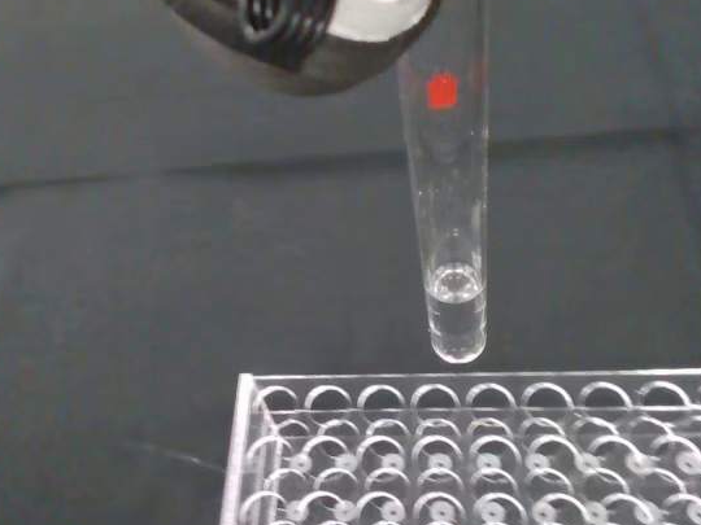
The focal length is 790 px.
(1) Looking at this photo, what's the depth of the spot at pixel column 75, row 398?
Solution: 45.2 cm, roughly.
(2) The spot at pixel column 186, row 521 vs the spot at pixel column 353, row 180, which is nearer the lens?
Solution: That would be the spot at pixel column 186, row 521.
(3) Which is further off, the spot at pixel column 209, row 366 or the spot at pixel column 220, row 77?
Solution: Probably the spot at pixel column 220, row 77.
